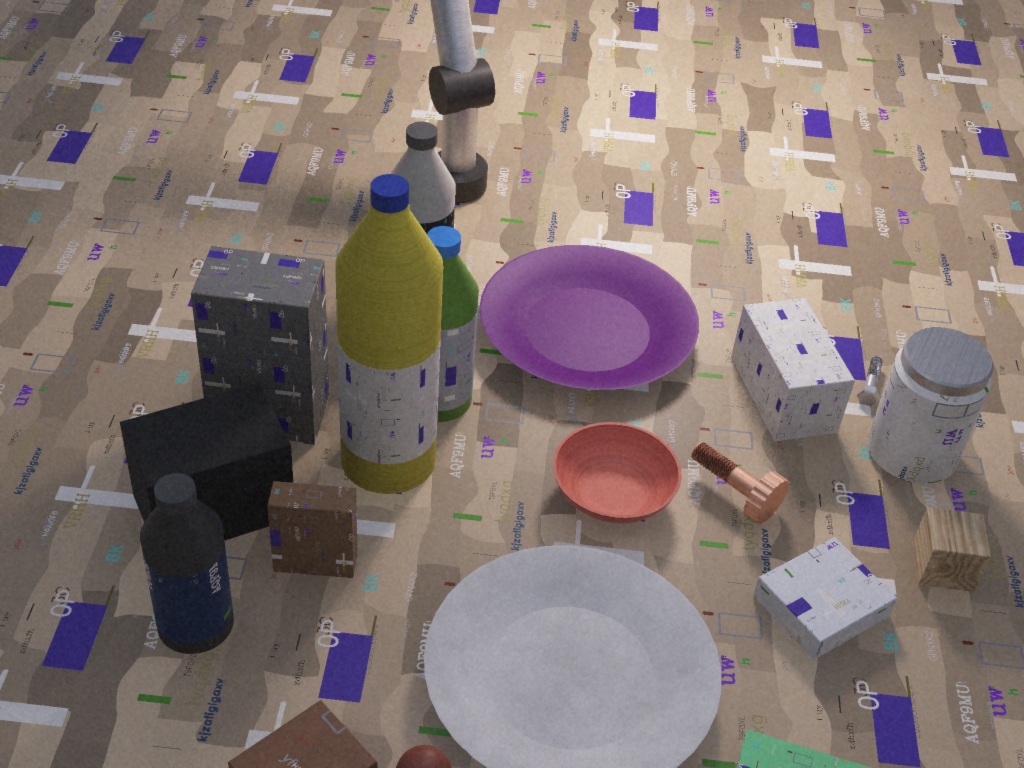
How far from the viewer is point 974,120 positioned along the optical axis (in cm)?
178.0

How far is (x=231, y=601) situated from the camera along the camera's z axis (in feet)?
3.678

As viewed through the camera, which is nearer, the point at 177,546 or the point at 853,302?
the point at 177,546

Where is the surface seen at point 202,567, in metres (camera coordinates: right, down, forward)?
(-0.236, 0.140, 1.047)

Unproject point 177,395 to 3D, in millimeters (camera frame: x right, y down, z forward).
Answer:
(-322, 11, 1325)

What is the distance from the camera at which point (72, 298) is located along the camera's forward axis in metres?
1.416

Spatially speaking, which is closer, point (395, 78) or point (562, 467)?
point (562, 467)

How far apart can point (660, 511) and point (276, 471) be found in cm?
35.0

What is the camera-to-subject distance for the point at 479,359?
54.72 inches

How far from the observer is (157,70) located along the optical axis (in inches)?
68.42

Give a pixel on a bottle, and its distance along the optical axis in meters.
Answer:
(388, 344), 1.125 meters

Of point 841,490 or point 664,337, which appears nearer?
point 841,490

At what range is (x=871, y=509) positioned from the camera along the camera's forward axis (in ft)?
4.190

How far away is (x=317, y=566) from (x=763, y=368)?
18.67 inches

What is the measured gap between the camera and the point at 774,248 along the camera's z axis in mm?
1555

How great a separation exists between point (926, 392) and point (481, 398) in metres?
0.418

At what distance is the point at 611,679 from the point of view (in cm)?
111.8

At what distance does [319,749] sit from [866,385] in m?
0.663
